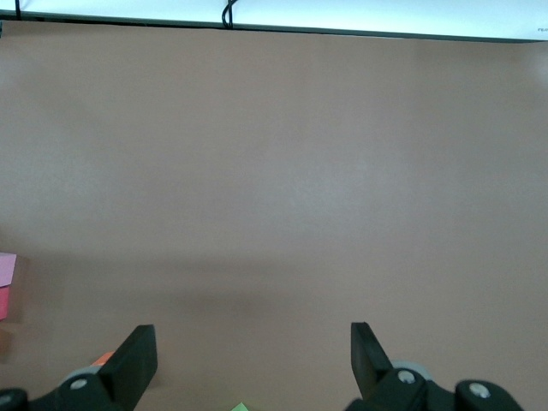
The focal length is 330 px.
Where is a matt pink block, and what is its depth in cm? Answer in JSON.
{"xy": [6, 259], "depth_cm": 63.0}
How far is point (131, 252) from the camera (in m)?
0.647
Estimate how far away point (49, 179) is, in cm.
65.6
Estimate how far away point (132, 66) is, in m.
0.660
